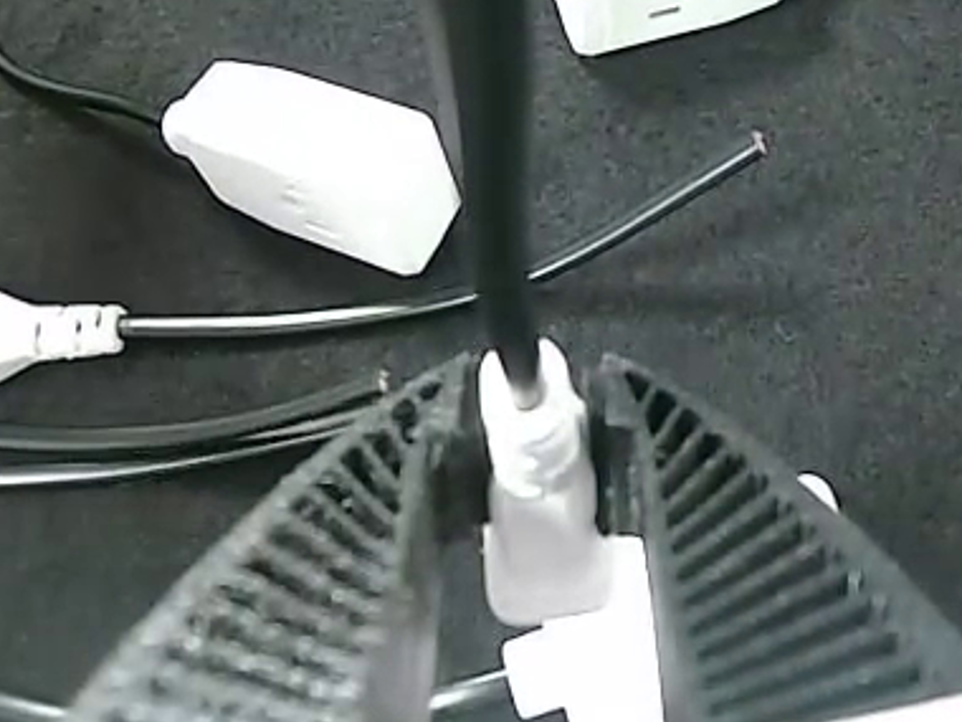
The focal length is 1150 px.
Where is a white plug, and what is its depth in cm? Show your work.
Position in the image: (543, 528)
Edges: (489, 490), (592, 474)
Span in pixels = sqrt((592 - 489)^2 + (490 - 474)^2) = 104 px
Real span ≈ 1.1 cm
Depth = focal length * real span / span in pixels = 1150 * 1.1 / 104 = 12.2 cm
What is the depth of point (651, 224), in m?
0.216
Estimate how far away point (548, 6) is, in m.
0.248
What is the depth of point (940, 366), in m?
0.205
